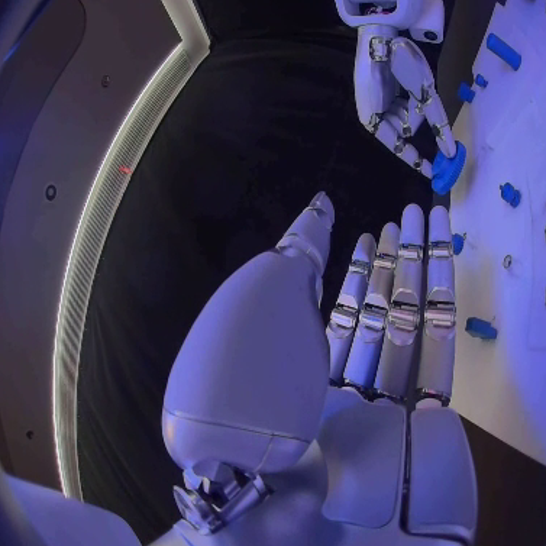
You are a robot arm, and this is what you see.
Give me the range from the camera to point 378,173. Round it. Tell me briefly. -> 59 centimeters from the camera.
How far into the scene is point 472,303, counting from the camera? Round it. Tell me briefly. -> 13 centimeters.
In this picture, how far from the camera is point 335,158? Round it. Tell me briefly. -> Around 64 centimeters.
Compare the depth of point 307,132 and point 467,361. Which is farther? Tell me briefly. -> Point 307,132, I'd say.
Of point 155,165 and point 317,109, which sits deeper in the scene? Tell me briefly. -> It would be point 155,165.
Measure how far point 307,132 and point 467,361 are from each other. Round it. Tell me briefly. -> My estimate is 78 centimeters.
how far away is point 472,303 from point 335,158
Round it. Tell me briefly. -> It's about 63 centimeters.
